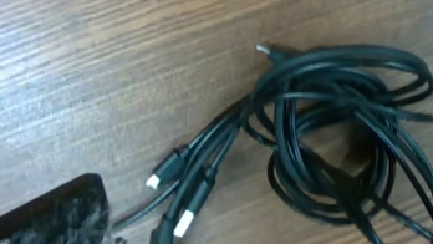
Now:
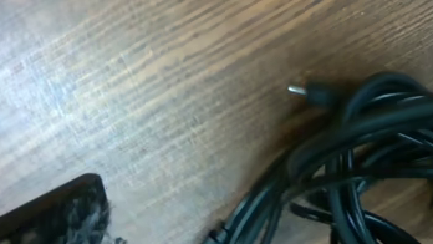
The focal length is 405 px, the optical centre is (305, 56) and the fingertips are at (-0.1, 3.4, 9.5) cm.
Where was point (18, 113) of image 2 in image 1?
[37, 31]
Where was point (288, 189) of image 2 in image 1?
[246, 107]
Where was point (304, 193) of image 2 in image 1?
[259, 110]
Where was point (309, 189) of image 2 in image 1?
[263, 106]
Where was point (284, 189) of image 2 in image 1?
[242, 109]
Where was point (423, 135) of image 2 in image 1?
[345, 87]
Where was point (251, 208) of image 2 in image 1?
[212, 131]
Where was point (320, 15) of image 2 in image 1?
[288, 1]
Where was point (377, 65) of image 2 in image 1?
[324, 45]
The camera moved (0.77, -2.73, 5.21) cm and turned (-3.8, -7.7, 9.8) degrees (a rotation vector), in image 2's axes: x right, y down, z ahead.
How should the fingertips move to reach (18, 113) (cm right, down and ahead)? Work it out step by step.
In image 1: (37, 31)
Lens distortion: small
Corrected for the turn = (37, 31) rotated by (3.8, 7.7, -9.8) degrees = (106, 45)
Parallax in x = 106 - 18 = 88 px
Pixels from centre = 106 - 305 = -199 px
Depth = (focal length * move right - pixels from centre * move ahead) / parallax = (405 * 0.77 - (-199) * 5.21) / 88 = (311.85 - (-1036.79)) / 88 = 1348.64 / 88 = 15.3 cm
Right of the camera: about -11.0 cm
Down from the camera: about 2.2 cm
Offset = (right, down, depth) - fingertips = (-11.0, 2.2, 15.3) - (-0.1, 3.4, 9.5) = (-10.9, -1.2, 5.8) cm
Between the fingers? no
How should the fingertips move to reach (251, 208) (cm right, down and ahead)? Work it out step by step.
In image 1: (212, 131)
Lens distortion: small
Corrected for the turn = (212, 131) rotated by (3.8, 7.7, -9.8) degrees = (280, 112)
Parallax in y = 112 - 208 = -96 px
Pixels from centre = 112 - 56 = 56 px
Depth = (focal length * move down - pixels from centre * move ahead) / parallax = (405 * (-2.73) - 56 * 5.21) / (-96) = (-1105.65 - 291.76) / (-96) = -1397.41 / (-96) = 14.6 cm
Right of the camera = (x - centre x) * depth / focal length = (251 - 305) * 14.6 / 405 = -1.9 cm
Down from the camera = (y - centre y) * depth / focal length = (208 - 56) * 14.6 / 405 = 5.5 cm
Offset = (right, down, depth) - fingertips = (-1.9, 5.5, 14.6) - (-0.1, 3.4, 9.5) = (-1.8, 2.1, 5.1) cm
Between the fingers? no
